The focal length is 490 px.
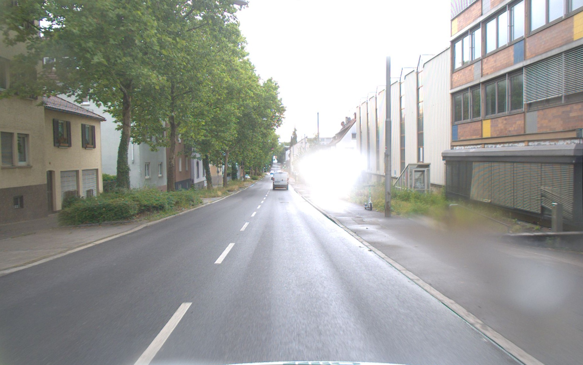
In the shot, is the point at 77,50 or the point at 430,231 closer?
the point at 77,50

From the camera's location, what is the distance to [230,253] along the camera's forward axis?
411 inches

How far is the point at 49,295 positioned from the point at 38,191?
18.8 meters

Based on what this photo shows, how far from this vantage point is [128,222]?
1656cm

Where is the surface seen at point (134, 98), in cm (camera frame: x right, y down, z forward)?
(-746, -357, 2267)

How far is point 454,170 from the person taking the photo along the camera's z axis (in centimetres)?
3167

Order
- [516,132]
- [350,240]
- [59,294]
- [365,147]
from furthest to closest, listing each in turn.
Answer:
[365,147]
[516,132]
[350,240]
[59,294]

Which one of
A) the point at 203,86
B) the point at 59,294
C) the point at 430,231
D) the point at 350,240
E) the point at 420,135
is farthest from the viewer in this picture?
the point at 420,135

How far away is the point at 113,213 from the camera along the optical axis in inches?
654

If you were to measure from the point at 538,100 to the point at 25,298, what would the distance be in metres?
22.0

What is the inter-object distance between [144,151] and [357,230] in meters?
30.8

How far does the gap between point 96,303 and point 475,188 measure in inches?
1002

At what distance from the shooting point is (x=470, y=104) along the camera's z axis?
32.4 metres

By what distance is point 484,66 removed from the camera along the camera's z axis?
2785cm

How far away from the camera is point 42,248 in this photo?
11.4 meters

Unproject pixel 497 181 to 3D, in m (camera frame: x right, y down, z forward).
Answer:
(10.41, 0.10, 25.36)

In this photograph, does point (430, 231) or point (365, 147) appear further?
point (365, 147)

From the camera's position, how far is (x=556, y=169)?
1991 centimetres

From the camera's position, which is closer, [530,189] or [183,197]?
[530,189]

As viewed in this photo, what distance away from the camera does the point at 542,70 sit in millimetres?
21754

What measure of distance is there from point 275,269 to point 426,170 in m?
26.6

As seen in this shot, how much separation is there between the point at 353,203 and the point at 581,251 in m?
16.7

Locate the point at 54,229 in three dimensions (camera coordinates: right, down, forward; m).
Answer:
(-8.14, 1.59, 16.50)
